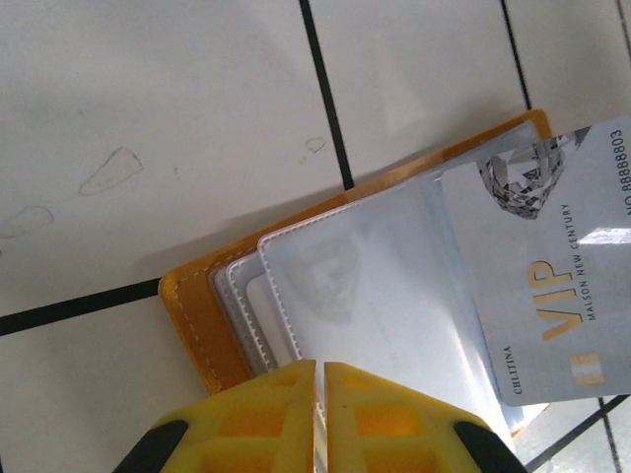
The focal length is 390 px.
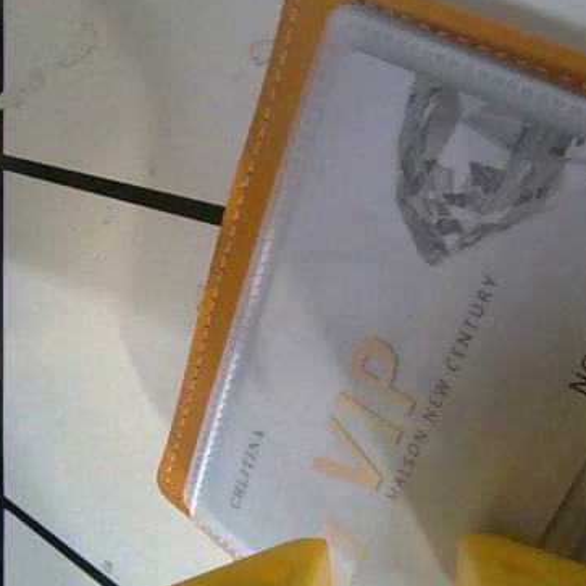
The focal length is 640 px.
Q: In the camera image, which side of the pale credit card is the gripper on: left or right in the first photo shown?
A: left
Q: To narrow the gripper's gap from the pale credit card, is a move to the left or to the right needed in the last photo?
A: right
